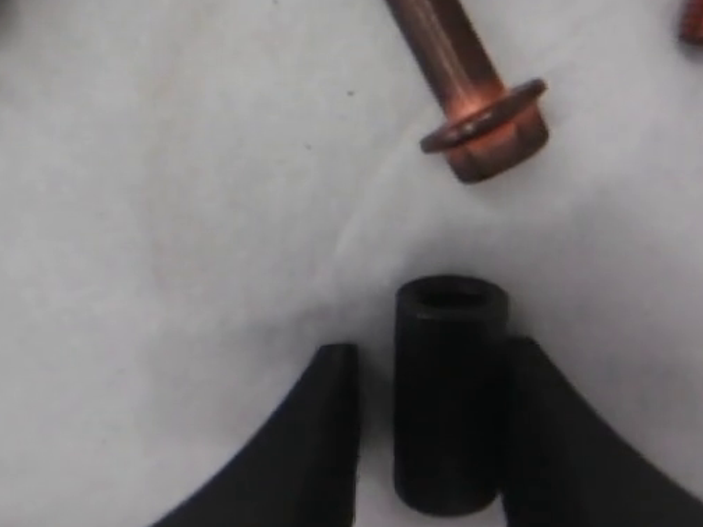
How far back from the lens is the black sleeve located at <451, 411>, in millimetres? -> 101 millimetres
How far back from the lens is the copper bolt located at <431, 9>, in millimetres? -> 94 millimetres
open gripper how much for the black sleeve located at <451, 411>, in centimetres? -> 1.7 centimetres
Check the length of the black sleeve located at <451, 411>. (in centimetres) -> 3.6 centimetres
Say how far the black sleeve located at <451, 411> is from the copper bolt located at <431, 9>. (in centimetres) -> 5.8 centimetres
